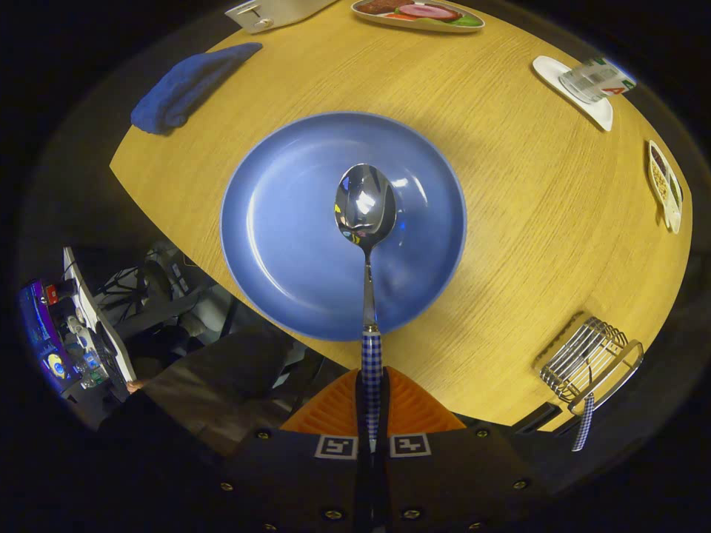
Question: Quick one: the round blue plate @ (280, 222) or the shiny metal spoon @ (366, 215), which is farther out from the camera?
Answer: the round blue plate

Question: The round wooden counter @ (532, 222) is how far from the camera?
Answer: approximately 18.2 centimeters

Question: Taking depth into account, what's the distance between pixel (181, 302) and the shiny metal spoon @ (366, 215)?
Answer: approximately 123.1 centimeters

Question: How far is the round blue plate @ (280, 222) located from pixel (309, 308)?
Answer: approximately 8.9 centimeters

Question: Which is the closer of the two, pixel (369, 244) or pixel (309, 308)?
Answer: pixel (369, 244)

